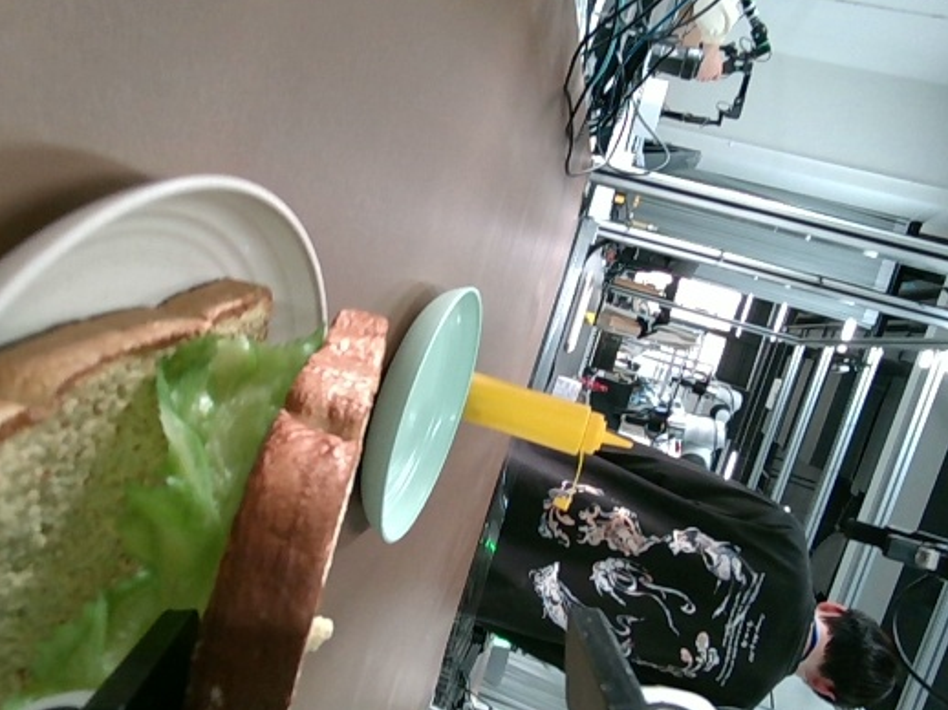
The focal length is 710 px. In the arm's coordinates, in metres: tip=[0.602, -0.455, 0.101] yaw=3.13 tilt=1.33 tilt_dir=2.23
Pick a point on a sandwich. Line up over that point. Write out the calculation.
Sandwich: at (68, 491)
Where the gripper would land: (182, 548)
Gap right in the image ≈ -0.001 m
Gap up in the image ≈ 0.017 m
Image right, in the arm's axes = (cos(yaw), sin(yaw)) = (cos(3.13), sin(3.13)) = (-1.000, 0.012)
Image up, in the arm's axes = (-sin(yaw), cos(yaw)) = (-0.012, -1.000)
Move = gap right · image right + gap up · image up = -0.001 · (-1.000, 0.012) + 0.017 · (-0.012, -1.000) = (0.001, -0.017) m
New position = tip + move = (0.602, -0.455) + (0.001, -0.017) = (0.603, -0.472) m
Length of the move = √(0.001² + (-0.017)²) = 0.017 m
Lined up already (within 0.02 m)? 0.017 < 0.02, so yes
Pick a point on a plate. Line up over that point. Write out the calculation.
Plate: at (410, 451)
Where the gripper would land: (182, 548)
Gap right in the image ≈ 0.213 m
Gap up in the image ≈ -0.338 m (as if seen from straight overhead; perspective puts the point's pixel above the landing spot)
Image right, in the arm's axes = (cos(yaw), sin(yaw)) = (cos(3.13), sin(3.13)) = (-1.000, 0.012)
Image up, in the arm's axes = (-sin(yaw), cos(yaw)) = (-0.012, -1.000)
Move = gap right · image right + gap up · image up = 0.213 · (-1.000, 0.012) + (-0.338) · (-0.012, -1.000) = (-0.209, 0.341) m
New position = tip + move = (0.602, -0.455) + (-0.209, 0.341) = (0.393, -0.114) m
Length of the move = √((-0.209)² + 0.341²) = 0.400 m
Lined up already (within 0.02 m)? 0.400 ≥ 0.02, so no
